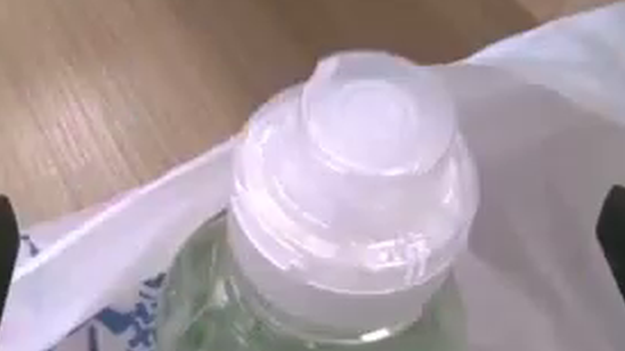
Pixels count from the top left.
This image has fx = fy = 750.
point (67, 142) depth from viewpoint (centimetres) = 39
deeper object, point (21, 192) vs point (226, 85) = point (226, 85)
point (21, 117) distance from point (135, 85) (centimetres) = 6
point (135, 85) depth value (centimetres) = 41
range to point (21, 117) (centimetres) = 39
